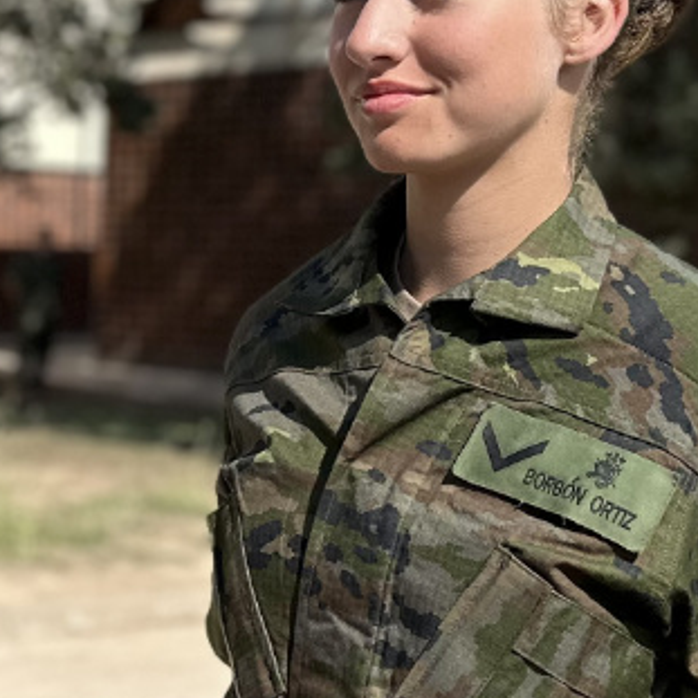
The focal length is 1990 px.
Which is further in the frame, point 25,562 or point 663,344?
point 25,562

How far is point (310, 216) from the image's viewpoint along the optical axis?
1961 centimetres

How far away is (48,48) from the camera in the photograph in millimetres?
20451

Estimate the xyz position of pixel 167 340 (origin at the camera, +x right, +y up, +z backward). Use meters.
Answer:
(-1.97, 0.09, -21.75)

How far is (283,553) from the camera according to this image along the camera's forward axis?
5.27 feet

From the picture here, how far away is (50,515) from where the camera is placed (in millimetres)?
11333

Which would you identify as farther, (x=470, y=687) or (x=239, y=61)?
(x=239, y=61)

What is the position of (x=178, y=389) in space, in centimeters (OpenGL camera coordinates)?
(-178, -43, -2096)

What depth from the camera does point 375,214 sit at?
5.91ft

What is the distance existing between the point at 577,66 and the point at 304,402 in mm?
368

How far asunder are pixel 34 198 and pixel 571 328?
2668cm

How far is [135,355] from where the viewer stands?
873 inches

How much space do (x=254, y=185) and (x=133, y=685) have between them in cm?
1322

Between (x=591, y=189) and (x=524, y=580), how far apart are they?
418 mm

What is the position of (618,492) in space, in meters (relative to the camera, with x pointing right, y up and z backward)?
(0.20, -0.11, -1.48)

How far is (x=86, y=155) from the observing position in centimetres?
3750

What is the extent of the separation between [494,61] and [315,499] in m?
0.38

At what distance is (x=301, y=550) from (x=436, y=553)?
135 mm

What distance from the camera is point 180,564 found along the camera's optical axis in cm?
1005

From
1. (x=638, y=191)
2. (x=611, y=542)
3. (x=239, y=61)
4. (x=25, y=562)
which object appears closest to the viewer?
(x=611, y=542)

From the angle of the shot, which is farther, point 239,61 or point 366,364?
point 239,61

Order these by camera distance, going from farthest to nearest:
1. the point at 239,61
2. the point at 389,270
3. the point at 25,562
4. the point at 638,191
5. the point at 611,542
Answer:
the point at 239,61 > the point at 638,191 > the point at 25,562 > the point at 389,270 > the point at 611,542

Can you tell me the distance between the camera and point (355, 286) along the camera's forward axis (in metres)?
1.72
